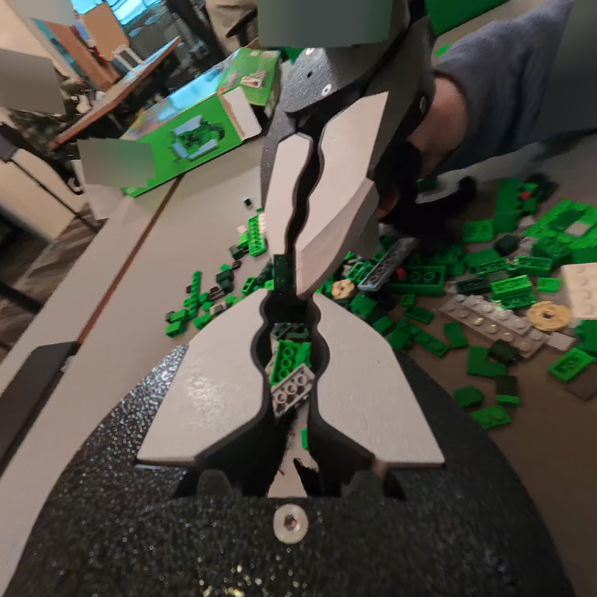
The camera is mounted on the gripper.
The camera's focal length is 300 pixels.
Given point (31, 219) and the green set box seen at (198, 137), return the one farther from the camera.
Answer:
Point (31, 219) is further.
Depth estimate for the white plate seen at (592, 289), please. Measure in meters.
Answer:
Roughly 0.145 meters from the viewpoint.
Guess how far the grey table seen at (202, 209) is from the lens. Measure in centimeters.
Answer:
Its depth is about 41.7 centimeters.
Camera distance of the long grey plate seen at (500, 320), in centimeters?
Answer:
Roughly 15.7 centimeters from the viewpoint.
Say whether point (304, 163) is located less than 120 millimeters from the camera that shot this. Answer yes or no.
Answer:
No
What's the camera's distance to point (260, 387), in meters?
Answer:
Point (260, 387) sits about 0.078 meters away.
